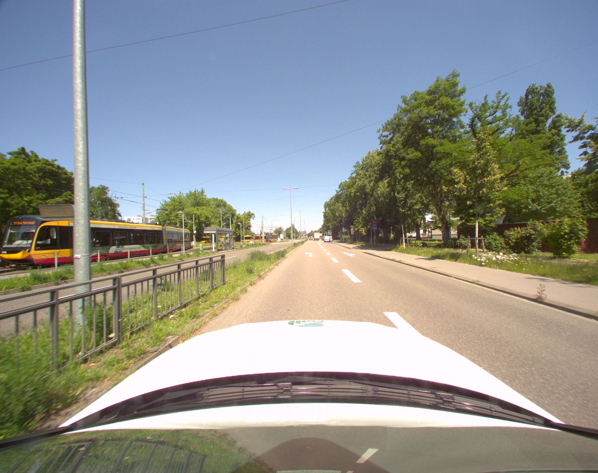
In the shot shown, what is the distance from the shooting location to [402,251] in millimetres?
18996

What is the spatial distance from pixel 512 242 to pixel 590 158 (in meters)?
7.20

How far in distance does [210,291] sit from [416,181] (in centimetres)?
2528

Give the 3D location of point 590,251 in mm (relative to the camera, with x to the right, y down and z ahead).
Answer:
(18888, 1081, 14688)

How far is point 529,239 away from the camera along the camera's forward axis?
43.8 ft

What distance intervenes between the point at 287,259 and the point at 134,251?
1633 cm

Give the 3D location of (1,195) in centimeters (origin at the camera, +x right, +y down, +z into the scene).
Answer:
(-3653, -472, 2707)

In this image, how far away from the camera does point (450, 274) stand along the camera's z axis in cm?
836

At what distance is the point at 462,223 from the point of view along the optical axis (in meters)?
19.3

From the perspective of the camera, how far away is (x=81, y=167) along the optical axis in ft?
10.4

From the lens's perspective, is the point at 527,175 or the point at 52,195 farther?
the point at 52,195

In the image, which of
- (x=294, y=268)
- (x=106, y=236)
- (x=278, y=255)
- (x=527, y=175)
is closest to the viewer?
(x=294, y=268)

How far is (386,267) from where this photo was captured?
436 inches

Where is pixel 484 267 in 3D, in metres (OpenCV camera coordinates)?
(7.86, 1.36, 9.70)

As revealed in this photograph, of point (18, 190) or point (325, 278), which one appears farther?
point (18, 190)

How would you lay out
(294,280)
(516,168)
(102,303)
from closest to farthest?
1. (102,303)
2. (294,280)
3. (516,168)

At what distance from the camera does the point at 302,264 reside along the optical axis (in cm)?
1264

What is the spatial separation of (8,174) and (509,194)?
178ft

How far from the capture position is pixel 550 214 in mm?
23987

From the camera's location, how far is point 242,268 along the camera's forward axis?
10.3m

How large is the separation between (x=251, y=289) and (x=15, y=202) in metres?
40.9

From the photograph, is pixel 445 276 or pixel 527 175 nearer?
pixel 445 276

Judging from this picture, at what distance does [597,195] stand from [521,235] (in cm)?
619
